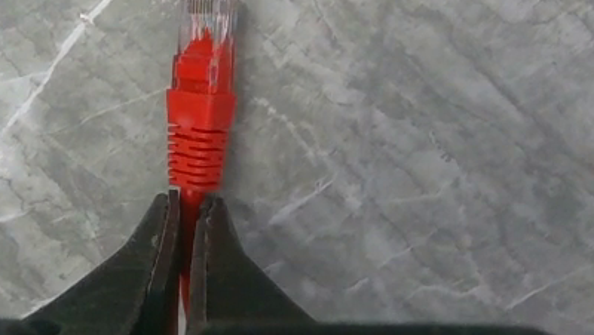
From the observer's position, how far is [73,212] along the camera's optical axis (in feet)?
0.50

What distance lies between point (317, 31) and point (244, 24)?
1.7 cm

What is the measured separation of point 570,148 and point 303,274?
68 millimetres

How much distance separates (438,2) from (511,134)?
34 millimetres

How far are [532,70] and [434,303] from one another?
59 millimetres

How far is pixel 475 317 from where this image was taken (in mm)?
162

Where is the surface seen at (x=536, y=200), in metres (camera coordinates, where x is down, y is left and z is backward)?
(0.007, -0.054, -0.157)

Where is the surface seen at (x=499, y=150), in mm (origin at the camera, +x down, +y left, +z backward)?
(-4, -46, -154)

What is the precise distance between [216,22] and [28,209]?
6.4cm

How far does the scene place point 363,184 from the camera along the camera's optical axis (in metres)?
0.15

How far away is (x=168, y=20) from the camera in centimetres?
14.4

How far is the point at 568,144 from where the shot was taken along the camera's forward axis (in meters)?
0.15

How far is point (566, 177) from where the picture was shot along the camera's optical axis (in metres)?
0.16

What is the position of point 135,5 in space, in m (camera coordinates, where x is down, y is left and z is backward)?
(-0.037, 0.037, -0.143)

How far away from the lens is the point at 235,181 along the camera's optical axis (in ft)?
0.50

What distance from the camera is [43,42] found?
143 millimetres

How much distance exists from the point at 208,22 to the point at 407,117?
5.0 centimetres

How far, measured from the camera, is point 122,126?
0.15 m
